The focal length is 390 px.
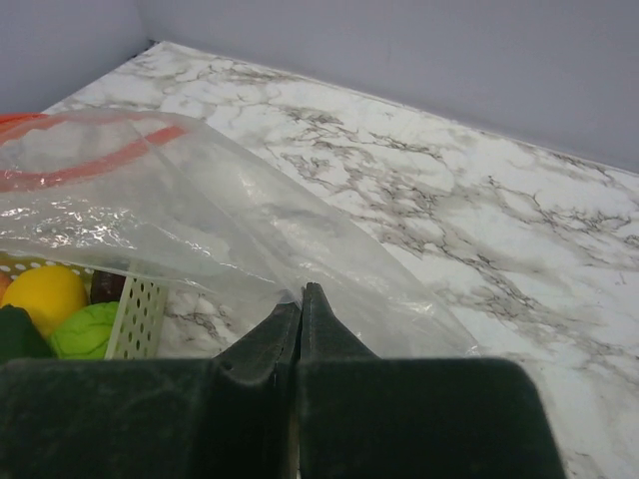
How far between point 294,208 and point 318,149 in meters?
0.121

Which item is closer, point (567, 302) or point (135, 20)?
point (567, 302)

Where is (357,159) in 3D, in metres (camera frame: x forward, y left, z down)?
(0.493, -0.045, -0.104)

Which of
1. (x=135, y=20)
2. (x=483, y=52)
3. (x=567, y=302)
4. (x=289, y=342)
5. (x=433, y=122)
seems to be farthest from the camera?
(x=135, y=20)

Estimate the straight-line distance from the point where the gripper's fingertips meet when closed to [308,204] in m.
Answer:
0.294

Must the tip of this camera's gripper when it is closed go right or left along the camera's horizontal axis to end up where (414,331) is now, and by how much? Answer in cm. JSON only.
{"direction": "right", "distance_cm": 8.7}

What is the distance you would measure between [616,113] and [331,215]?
33.5cm

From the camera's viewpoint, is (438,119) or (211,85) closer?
(438,119)

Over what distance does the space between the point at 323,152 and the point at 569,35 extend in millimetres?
292

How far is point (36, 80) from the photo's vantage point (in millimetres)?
637

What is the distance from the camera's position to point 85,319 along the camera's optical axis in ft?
0.972

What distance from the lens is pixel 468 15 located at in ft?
1.446

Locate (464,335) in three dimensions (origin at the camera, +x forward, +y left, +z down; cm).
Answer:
(34.1, -12.5, 8.2)

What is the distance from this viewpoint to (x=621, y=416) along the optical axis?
11.58 inches

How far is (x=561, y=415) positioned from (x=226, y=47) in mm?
706

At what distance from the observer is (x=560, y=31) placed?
405 millimetres

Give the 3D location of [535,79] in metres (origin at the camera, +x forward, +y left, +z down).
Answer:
(0.450, -0.248, -0.188)

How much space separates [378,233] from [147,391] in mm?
394

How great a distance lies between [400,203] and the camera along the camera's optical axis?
44.4cm

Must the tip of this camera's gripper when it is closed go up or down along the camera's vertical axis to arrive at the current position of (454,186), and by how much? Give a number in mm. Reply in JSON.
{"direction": "up", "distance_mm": 84}

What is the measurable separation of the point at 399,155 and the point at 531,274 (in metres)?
0.212

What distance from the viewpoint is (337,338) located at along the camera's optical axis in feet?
0.299

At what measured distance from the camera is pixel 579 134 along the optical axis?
18.34 inches

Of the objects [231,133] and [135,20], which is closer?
[231,133]

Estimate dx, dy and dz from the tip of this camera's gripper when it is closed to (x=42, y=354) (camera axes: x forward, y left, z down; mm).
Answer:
(121, 189, 59)

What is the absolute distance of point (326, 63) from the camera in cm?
59.4

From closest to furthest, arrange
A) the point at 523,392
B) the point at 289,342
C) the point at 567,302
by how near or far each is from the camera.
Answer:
the point at 523,392, the point at 289,342, the point at 567,302
